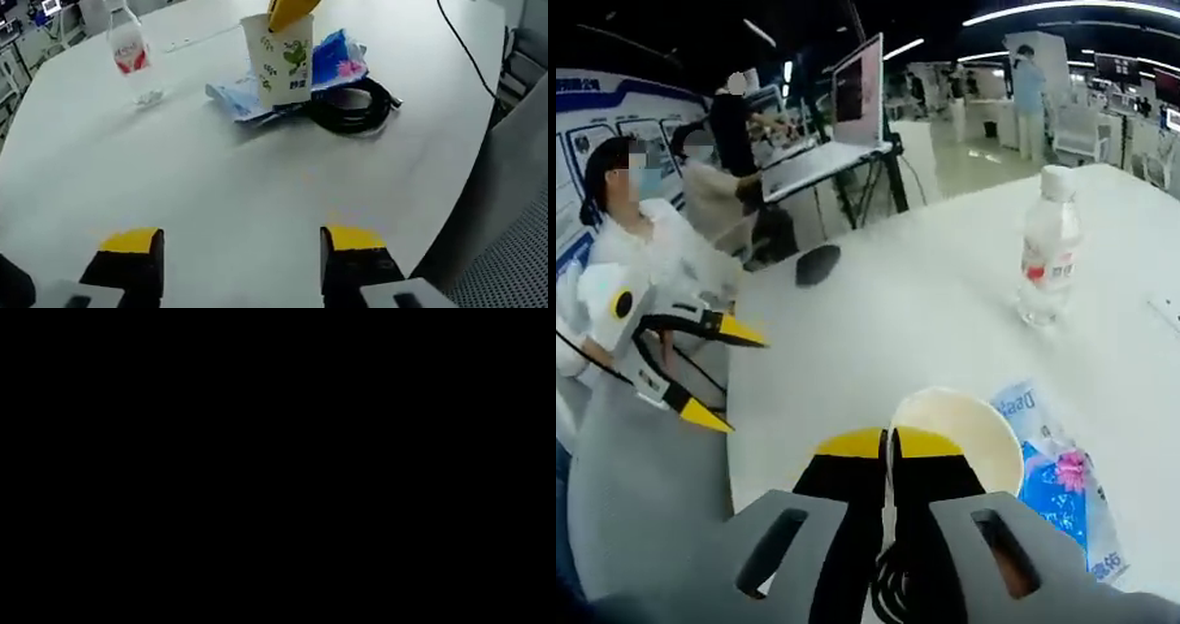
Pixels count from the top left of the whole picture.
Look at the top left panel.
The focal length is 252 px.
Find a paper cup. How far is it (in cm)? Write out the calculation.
Location: (283, 61)
Opposite edges: (251, 61), (311, 62)
Size in the image = sqrt((311 - 251)**2 + (62 - 61)**2) = 60 px
Actual size ~ 5.3 cm
Distance = focal length * actual size / size in the image = 252 * 5.3 / 60 = 22.3 cm
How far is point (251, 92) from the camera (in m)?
0.327
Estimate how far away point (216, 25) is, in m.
0.635
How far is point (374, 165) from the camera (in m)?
0.223
